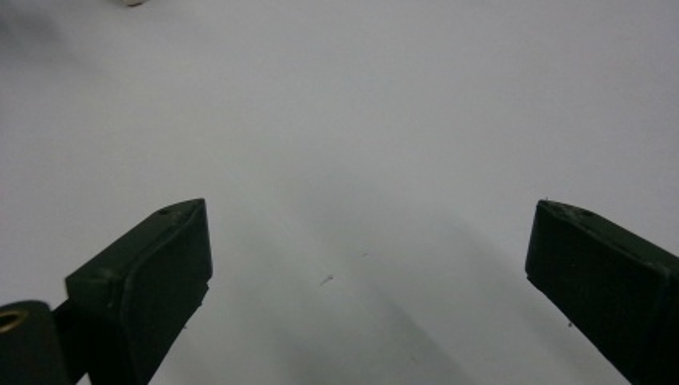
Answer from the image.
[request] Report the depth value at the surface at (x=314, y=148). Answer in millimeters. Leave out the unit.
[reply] 181
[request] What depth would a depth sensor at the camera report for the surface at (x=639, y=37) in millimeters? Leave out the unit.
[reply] 251
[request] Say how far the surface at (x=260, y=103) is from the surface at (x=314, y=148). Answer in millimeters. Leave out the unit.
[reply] 47
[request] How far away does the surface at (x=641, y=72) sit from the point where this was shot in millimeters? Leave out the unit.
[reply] 227
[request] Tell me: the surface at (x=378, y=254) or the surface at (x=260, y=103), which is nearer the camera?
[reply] surface at (x=378, y=254)
